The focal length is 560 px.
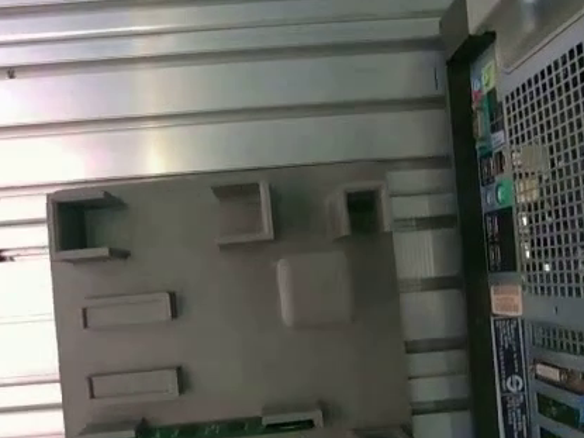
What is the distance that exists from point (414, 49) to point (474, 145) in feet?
0.255

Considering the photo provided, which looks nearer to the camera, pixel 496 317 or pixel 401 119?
pixel 496 317

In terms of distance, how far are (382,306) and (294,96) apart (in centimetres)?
14.6

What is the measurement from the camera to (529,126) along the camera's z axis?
298 millimetres

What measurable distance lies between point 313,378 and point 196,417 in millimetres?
77

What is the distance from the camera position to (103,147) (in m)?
0.357

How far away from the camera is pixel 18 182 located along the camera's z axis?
1.153ft

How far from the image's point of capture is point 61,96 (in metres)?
0.359

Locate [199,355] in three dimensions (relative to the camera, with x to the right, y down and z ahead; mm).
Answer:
(-58, 85, 340)

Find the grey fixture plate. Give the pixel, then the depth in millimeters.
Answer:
(238,334), 344 millimeters

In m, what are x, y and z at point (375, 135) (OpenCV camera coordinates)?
(0.054, -0.054, 0.371)

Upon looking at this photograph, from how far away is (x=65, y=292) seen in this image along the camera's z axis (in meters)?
0.339

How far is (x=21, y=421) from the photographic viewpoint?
336 mm

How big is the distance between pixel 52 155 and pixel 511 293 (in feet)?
0.960

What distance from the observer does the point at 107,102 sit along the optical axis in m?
0.361

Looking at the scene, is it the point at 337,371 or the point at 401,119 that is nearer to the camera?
the point at 337,371

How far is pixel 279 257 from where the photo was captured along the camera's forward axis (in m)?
0.351

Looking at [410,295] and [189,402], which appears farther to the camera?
[410,295]
